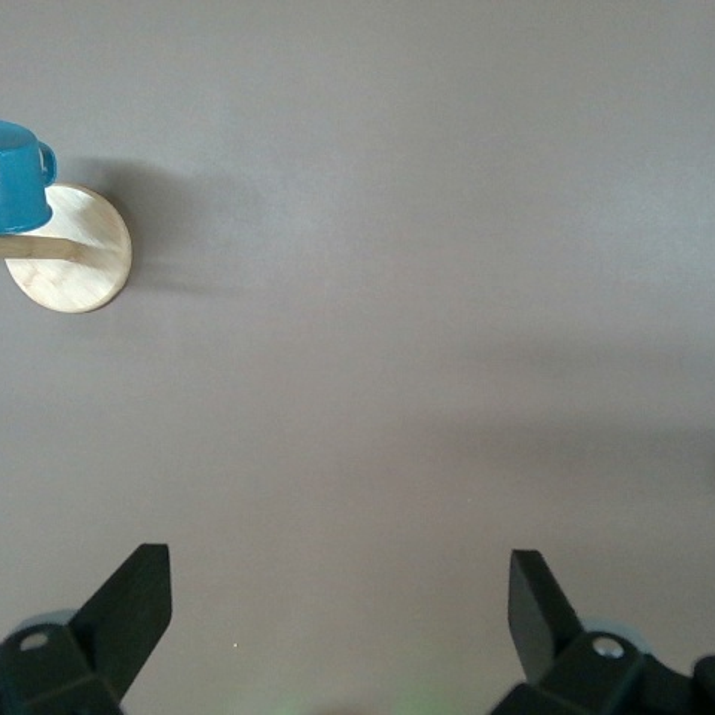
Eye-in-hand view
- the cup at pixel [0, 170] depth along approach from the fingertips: 29.4 cm
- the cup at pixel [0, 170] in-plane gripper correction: left 28.1 cm, then up 18.6 cm
